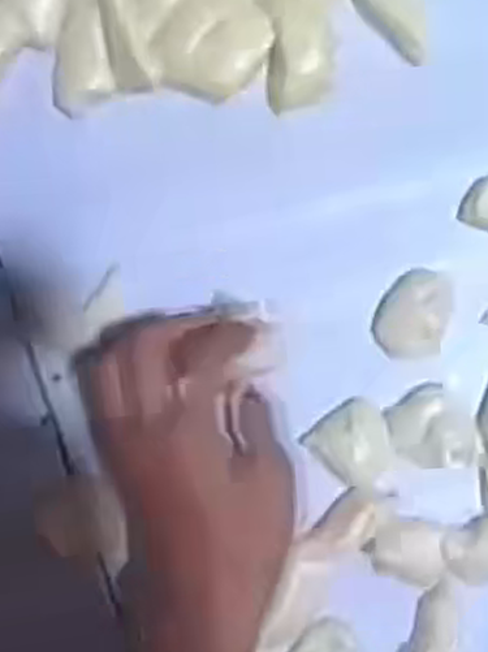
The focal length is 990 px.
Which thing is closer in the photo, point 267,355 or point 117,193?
point 267,355

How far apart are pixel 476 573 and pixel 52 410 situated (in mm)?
254

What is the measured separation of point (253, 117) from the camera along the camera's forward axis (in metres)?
0.554

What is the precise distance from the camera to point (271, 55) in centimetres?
55.0

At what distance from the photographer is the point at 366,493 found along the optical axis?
1.748 ft

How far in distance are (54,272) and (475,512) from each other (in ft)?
0.880

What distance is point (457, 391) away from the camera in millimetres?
533

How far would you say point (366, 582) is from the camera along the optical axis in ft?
1.746

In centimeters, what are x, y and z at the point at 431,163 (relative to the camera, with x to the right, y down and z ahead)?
(10.3, -8.8, 54.4)

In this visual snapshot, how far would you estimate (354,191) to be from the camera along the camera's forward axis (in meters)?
0.548

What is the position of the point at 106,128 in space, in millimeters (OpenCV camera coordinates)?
(-73, -105, 563)

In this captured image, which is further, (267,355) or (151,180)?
(151,180)

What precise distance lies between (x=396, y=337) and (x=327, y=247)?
6.2cm

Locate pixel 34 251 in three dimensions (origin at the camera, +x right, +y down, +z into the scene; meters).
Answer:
(-0.114, -0.039, 0.572)

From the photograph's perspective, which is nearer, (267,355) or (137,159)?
(267,355)

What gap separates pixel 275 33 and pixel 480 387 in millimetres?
219

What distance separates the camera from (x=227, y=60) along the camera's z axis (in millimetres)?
552

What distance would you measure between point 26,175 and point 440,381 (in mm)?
255

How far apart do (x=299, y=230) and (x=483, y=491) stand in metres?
0.175

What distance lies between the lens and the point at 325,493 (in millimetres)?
534

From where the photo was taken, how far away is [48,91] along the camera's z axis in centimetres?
56.9
